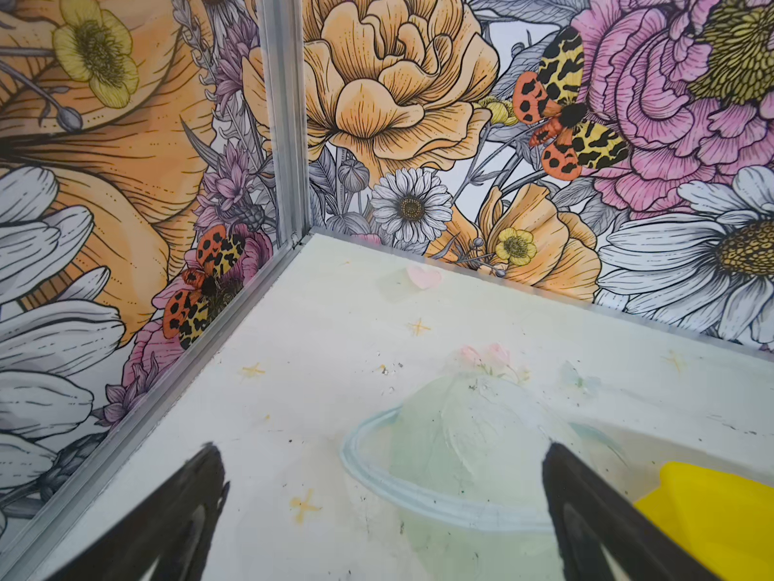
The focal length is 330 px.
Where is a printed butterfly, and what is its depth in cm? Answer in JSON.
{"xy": [588, 144], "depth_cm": 39.1}
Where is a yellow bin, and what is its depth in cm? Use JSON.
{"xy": [759, 533], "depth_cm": 24.7}
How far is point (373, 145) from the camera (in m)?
0.474
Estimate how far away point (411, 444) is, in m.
0.305
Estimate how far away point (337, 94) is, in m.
0.449
